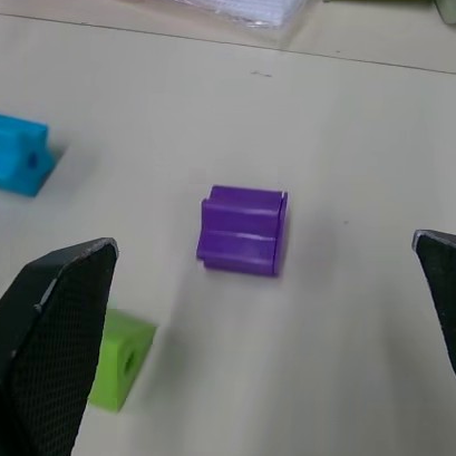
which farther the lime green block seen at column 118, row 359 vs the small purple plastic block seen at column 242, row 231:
the small purple plastic block
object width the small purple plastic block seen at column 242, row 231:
3 centimetres
